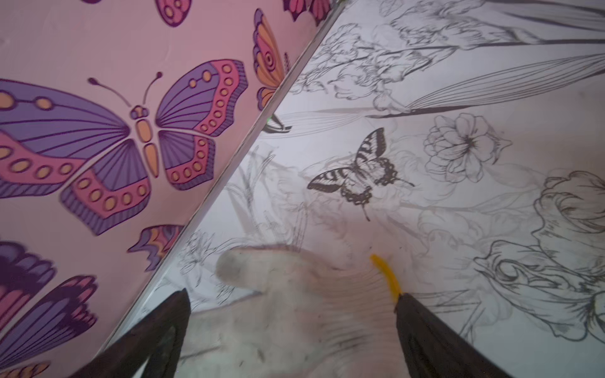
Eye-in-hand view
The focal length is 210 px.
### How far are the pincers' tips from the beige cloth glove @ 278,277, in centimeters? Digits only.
8.5

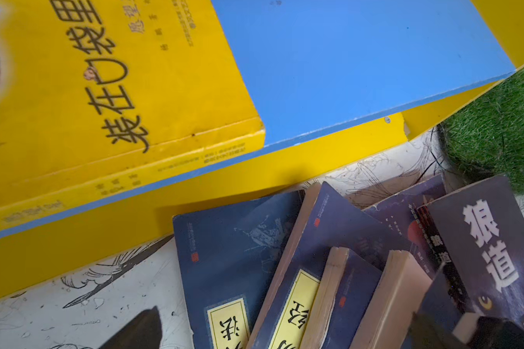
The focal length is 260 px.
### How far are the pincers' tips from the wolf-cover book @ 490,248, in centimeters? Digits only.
32.1

